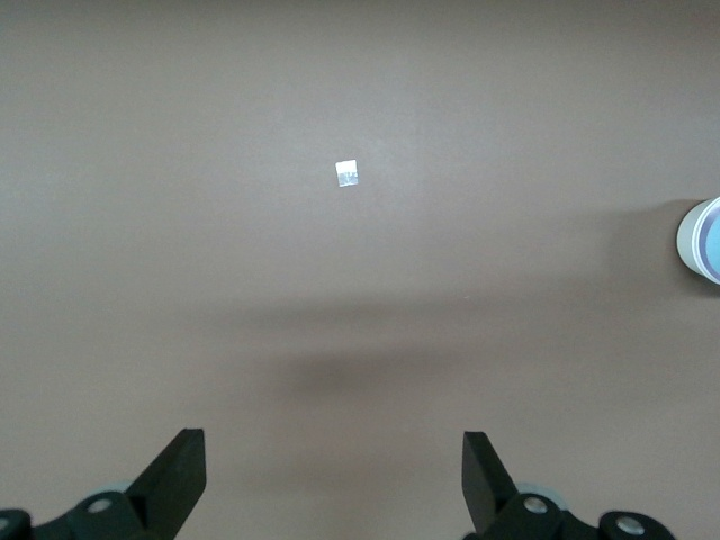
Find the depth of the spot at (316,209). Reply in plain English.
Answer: Roughly 55.4 centimeters from the viewpoint.
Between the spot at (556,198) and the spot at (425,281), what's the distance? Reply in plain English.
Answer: Roughly 19.6 centimeters in a straight line.
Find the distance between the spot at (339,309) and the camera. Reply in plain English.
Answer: It's 57.0 centimeters away.
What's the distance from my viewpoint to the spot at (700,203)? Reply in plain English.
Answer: Around 55.1 centimeters.
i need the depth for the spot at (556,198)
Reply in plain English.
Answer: The depth is 55.1 centimeters.
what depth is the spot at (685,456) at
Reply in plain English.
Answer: About 59.7 centimeters from the camera.
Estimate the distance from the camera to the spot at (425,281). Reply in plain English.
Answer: Estimated at 56.5 centimeters.
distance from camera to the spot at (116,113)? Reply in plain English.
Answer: 53.7 centimeters, roughly.
